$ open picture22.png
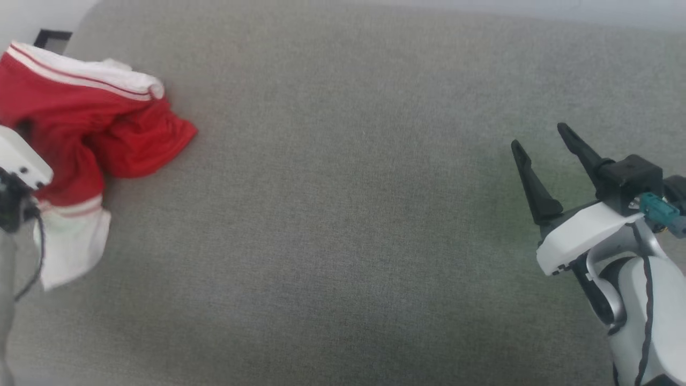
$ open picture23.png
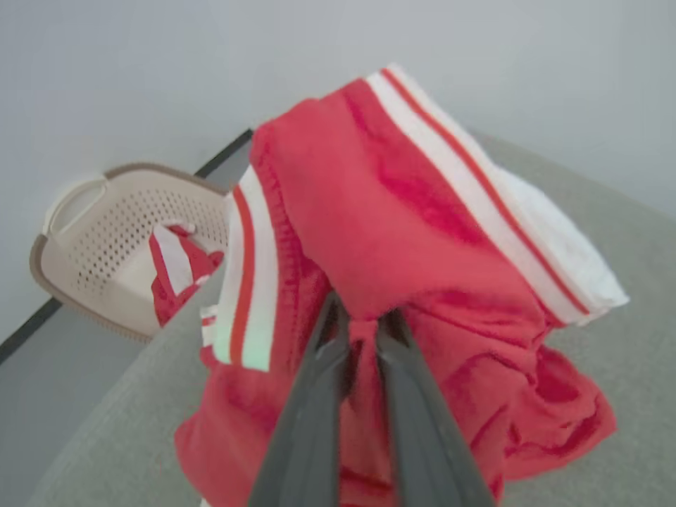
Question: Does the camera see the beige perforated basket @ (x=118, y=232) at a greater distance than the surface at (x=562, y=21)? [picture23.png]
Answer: Yes.

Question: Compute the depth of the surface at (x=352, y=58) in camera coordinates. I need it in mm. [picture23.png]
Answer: Roughly 487 mm.

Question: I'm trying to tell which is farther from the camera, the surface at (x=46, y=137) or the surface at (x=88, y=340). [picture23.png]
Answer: The surface at (x=88, y=340).

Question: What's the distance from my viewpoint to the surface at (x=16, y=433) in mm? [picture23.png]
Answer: Roughly 453 mm.

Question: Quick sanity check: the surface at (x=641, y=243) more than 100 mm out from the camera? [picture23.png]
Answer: Yes.

